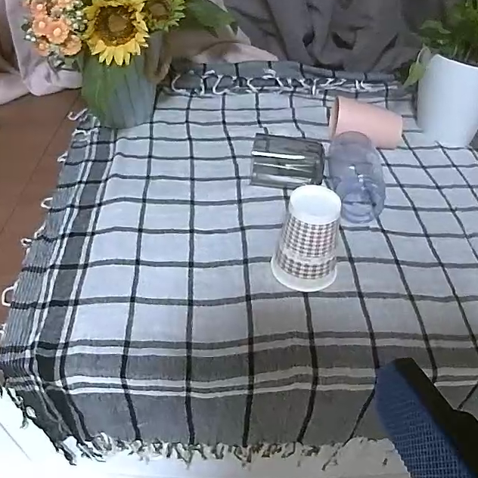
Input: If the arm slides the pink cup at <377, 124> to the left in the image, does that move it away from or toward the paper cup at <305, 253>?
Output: toward
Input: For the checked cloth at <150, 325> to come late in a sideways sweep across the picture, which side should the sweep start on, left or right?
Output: right
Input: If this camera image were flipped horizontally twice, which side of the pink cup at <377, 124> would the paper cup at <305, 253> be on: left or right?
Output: left
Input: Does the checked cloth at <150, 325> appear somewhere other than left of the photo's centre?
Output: no
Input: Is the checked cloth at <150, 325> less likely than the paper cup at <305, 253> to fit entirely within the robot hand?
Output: yes
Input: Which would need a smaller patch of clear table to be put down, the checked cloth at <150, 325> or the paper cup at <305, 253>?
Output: the paper cup
